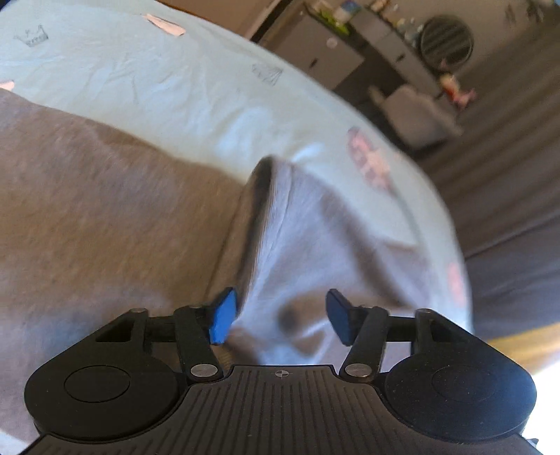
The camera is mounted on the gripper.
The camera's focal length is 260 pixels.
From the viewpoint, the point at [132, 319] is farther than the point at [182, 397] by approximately 32 mm.
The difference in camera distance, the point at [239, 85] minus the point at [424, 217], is -223 mm.
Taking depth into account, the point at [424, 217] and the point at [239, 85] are 475 mm apart.
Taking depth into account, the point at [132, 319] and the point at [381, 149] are 556 mm apart.
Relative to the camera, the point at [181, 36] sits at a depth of 287 mm.
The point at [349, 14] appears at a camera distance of 1139 mm.
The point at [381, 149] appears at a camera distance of 522 mm.
